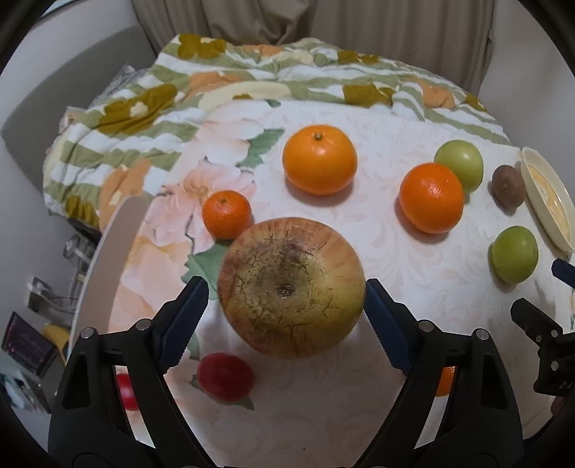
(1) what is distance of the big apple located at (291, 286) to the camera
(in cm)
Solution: approx. 8.8 centimeters
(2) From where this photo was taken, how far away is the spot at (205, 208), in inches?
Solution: approx. 5.8 inches
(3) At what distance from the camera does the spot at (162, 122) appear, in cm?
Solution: approx. 58.9 centimeters
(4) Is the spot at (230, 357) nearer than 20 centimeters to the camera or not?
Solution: yes
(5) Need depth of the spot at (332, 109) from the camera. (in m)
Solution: approx. 0.253 meters
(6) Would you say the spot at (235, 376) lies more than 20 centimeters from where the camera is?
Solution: no
